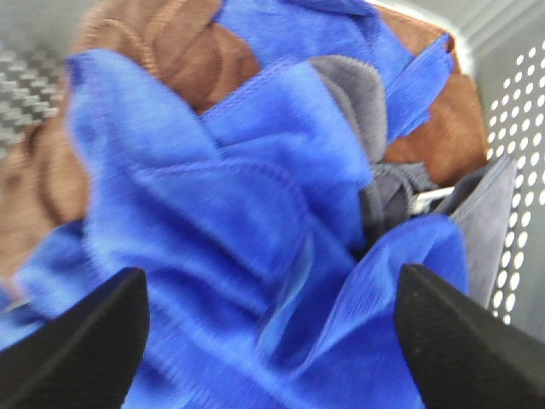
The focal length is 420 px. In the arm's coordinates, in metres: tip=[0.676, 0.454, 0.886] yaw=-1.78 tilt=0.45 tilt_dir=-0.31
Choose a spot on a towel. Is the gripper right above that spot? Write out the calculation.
Towel: pixel (255, 214)
Where the gripper would land: (261, 273)
Gap right in the picture ~ -0.003 m
Gap up in the picture ~ 0.024 m
Picture right, in the arm's axes = (cos(yaw), sin(yaw)) = (cos(-1.78), sin(-1.78)) = (-0.208, -0.978)
Picture up, in the arm's axes = (-sin(yaw), cos(yaw)) = (0.978, -0.208)
Move = gap right * picture right + gap up * picture up = -0.003 * (-0.208, -0.978) + 0.024 * (0.978, -0.208) = (0.024, -0.002) m
Goal = tip + move = (0.676, 0.454) + (0.024, -0.002) = (0.700, 0.452) m
Length of the move = sqrt(0.024**2 + (-0.002)**2) = 0.024 m
Lined up (within 0.02 m)? 0.024 >= 0.02, so no
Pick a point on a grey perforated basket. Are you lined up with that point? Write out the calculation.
Grey perforated basket: pixel (519, 129)
Where the gripper would land: (261, 273)
Gap right in the picture ~ 0.140 m
Gap up in the picture ~ 0.074 m
Picture right, in the arm's axes = (cos(yaw), sin(yaw)) = (cos(-1.78), sin(-1.78)) = (-0.208, -0.978)
Picture up, in the arm's axes = (-sin(yaw), cos(yaw)) = (0.978, -0.208)
Move = gap right * picture right + gap up * picture up = 0.140 * (-0.208, -0.978) + 0.074 * (0.978, -0.208) = (0.043, -0.152) m
Goal = tip + move = (0.676, 0.454) + (0.043, -0.152) = (0.719, 0.302) m
Length of the move = sqrt(0.043**2 + (-0.152)**2) = 0.158 m
Lined up (within 0.02 m)? 0.158 >= 0.02, so no
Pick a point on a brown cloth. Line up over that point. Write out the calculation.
Brown cloth: pixel (171, 43)
Where the gripper would land: (261, 273)
Gap right in the picture ~ -0.049 m
Gap up in the picture ~ 0.118 m
Picture right, in the arm's axes = (cos(yaw), sin(yaw)) = (cos(-1.78), sin(-1.78)) = (-0.208, -0.978)
Picture up, in the arm's axes = (-sin(yaw), cos(yaw)) = (0.978, -0.208)
Move = gap right * picture right + gap up * picture up = -0.049 * (-0.208, -0.978) + 0.118 * (0.978, -0.208) = (0.126, 0.023) m
Goal = tip + move = (0.676, 0.454) + (0.126, 0.023) = (0.802, 0.477) m
Length of the move = sqrt(0.126**2 + 0.023**2) = 0.128 m
Lined up before moving (within 0.02 m)? 0.128 >= 0.02, so no
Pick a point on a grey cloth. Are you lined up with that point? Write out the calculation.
Grey cloth: pixel (362, 94)
Where the gripper would land: (261, 273)
Gap right in the picture ~ 0.059 m
Gap up in the picture ~ 0.096 m
Picture right, in the arm's axes = (cos(yaw), sin(yaw)) = (cos(-1.78), sin(-1.78)) = (-0.208, -0.978)
Picture up, in the arm's axes = (-sin(yaw), cos(yaw)) = (0.978, -0.208)
Move = gap right * picture right + gap up * picture up = 0.059 * (-0.208, -0.978) + 0.096 * (0.978, -0.208) = (0.082, -0.078) m
Goal = tip + move = (0.676, 0.454) + (0.082, -0.078) = (0.758, 0.376) m
Length of the move = sqrt(0.082**2 + (-0.078)**2) = 0.113 m
Lined up (within 0.02 m)? 0.113 >= 0.02, so no
